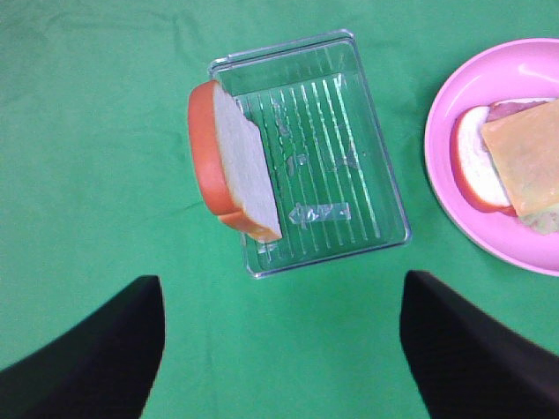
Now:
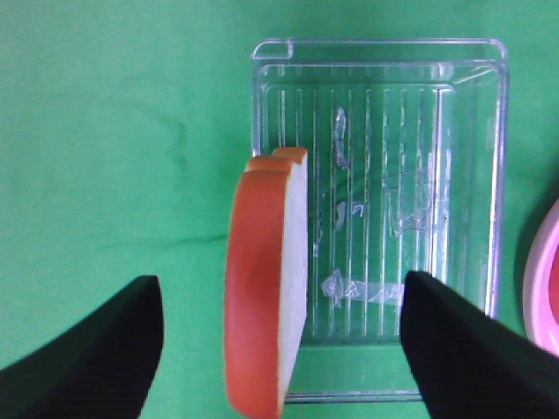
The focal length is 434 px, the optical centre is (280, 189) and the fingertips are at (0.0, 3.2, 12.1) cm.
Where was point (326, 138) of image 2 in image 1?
[270, 118]
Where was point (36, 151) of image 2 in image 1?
[88, 171]
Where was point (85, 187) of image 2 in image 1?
[122, 187]
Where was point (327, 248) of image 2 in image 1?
[288, 190]
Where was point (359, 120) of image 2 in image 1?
[290, 105]
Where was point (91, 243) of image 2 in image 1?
[129, 221]
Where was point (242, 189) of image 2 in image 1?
[190, 99]
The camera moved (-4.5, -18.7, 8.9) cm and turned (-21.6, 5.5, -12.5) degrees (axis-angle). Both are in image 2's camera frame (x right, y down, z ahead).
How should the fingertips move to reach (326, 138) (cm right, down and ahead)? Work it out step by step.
In image 1: (270, 118)
Lens distortion: small
Corrected for the turn = (270, 118) rotated by (21.6, -5.5, 12.5) degrees = (261, -76)
Parallax in y = -76 - 138 = -214 px
Pixels from centre = -76 - 189 = -265 px
Depth = (focal length * move down - pixels from centre * move ahead) / parallax = (434 * (-18.7) - (-265) * 8.9) / (-214) = (-8115.8 - (-2358.5)) / (-214) = -5757.3 / (-214) = 26.9 cm
Right of the camera = (x - centre x) * depth / focal length = (326 - 280) * 26.9 / 434 = 2.9 cm
Down from the camera = (y - centre y) * depth / focal length = (138 - 189) * 26.9 / 434 = -3.2 cm
Offset = (right, down, depth) - fingertips = (2.9, -3.2, 26.9) - (0.0, 3.2, 12.1) = (2.9, -6.4, 14.8) cm
Between the fingers? no
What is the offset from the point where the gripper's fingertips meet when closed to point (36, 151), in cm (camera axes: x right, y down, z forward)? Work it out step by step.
In image 1: (88, 171)
Lens distortion: small
Corrected for the turn = (88, 171) rotated by (21.6, -5.5, 12.5) degrees = (39, -65)
Parallax in y = -65 - 151 = -216 px
Pixels from centre = -65 - 189 = -254 px
Depth = (focal length * move down - pixels from centre * move ahead) / parallax = (434 * (-18.7) - (-254) * 8.9) / (-216) = (-8115.8 - (-2260.6)) / (-216) = -5855.2 / (-216) = 27.1 cm
Right of the camera: about -15.0 cm
Down from the camera: about -2.4 cm
Offset = (right, down, depth) - fingertips = (-15.0, -2.4, 27.1) - (0.0, 3.2, 12.1) = (-15.0, -5.6, 15.0) cm
Between the fingers? no
